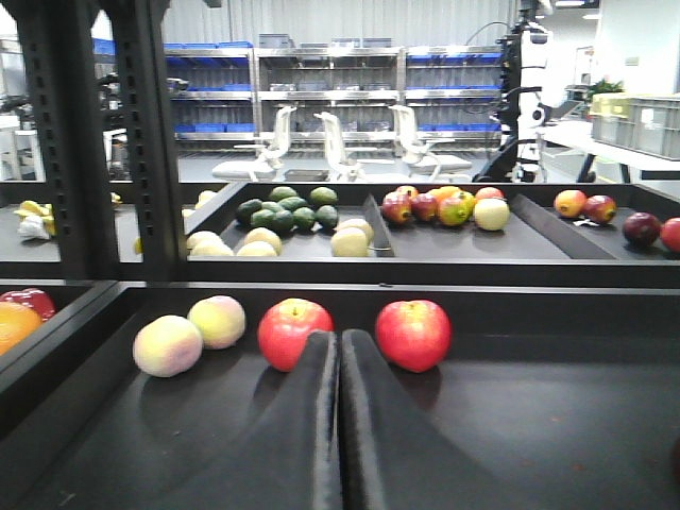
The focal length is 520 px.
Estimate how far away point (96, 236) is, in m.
0.856
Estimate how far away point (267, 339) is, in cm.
67.5
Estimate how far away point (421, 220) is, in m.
1.418
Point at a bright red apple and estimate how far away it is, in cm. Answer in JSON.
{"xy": [672, 227], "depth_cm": 111.6}
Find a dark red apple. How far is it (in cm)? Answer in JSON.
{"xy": [641, 225], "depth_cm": 115.5}
